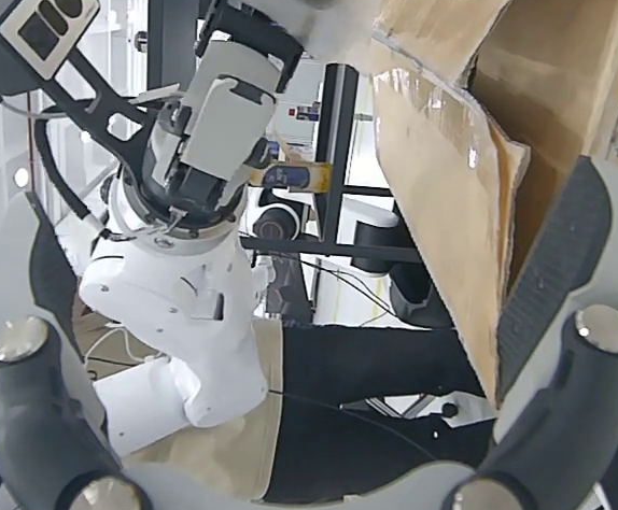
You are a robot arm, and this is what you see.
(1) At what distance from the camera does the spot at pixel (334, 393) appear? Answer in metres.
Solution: 1.043m, roughly.
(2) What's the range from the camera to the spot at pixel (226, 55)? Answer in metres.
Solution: Looks like 0.232m.
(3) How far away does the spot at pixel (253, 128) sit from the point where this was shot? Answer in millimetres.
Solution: 246mm from the camera.
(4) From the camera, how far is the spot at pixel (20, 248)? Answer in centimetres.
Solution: The depth is 9.9cm.
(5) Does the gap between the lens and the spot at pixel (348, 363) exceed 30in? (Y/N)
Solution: Y
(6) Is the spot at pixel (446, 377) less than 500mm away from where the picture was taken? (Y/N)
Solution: N
